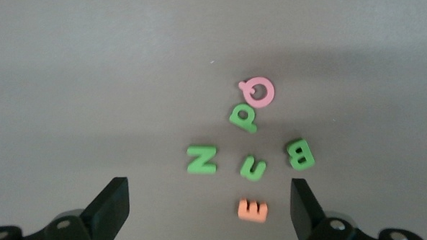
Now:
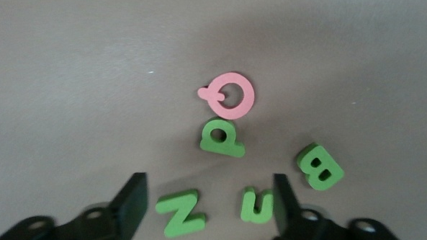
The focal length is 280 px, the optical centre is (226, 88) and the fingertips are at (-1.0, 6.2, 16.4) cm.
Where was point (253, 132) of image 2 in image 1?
[265, 119]
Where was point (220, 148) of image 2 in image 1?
[241, 124]
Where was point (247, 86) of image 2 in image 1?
[270, 89]
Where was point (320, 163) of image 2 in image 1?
[301, 151]
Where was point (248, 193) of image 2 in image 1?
[249, 158]
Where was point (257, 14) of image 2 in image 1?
[290, 46]
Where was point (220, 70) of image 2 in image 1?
[257, 74]
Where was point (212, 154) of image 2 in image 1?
[234, 126]
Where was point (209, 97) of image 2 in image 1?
[245, 89]
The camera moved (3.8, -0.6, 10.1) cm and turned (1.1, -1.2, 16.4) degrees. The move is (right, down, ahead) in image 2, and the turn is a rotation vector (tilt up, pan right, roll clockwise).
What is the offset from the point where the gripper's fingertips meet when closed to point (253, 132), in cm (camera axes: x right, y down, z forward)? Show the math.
Match in image 1: (265, 119)
Lens distortion: small
Corrected for the turn = (265, 119) rotated by (-1.1, 1.2, -16.4) degrees = (279, 111)
Shift in x = 279 - 253 = 26 px
Pixels from centre = 279 - 226 = 53 px
Depth = (focal length * move right - pixels from centre * move ahead) / shift = (280 * 3.8 - 53 * 10.1) / 26 = (1064 - 535.3) / 26 = 528.7 / 26 = 20.3 cm
Right of the camera = (x - centre x) * depth / focal length = (253 - 226) * 20.3 / 280 = 2.0 cm
Down from the camera = (y - centre y) * depth / focal length = (132 - 88) * 20.3 / 280 = 3.2 cm
Offset = (right, down, depth) - fingertips = (2.0, 3.2, 20.3) - (-1.0, 6.2, 16.4) = (3.0, -3.0, 3.9) cm
Between the fingers? no
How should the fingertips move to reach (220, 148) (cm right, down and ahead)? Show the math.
Match in image 1: (241, 124)
Lens distortion: small
Corrected for the turn = (241, 124) rotated by (-1.1, 1.2, -16.4) degrees = (257, 123)
Shift in x = 257 - 220 = 37 px
Pixels from centre = 257 - 226 = 31 px
Depth = (focal length * move right - pixels from centre * move ahead) / shift = (280 * 3.8 - 31 * 10.1) / 37 = (1064 - 313.1) / 37 = 750.9 / 37 = 20.3 cm
Right of the camera = (x - centre x) * depth / focal length = (220 - 226) * 20.3 / 280 = -0.4 cm
Down from the camera = (y - centre y) * depth / focal length = (148 - 88) * 20.3 / 280 = 4.3 cm
Offset = (right, down, depth) - fingertips = (-0.4, 4.3, 20.3) - (-1.0, 6.2, 16.4) = (0.6, -1.9, 3.9) cm
Between the fingers? no
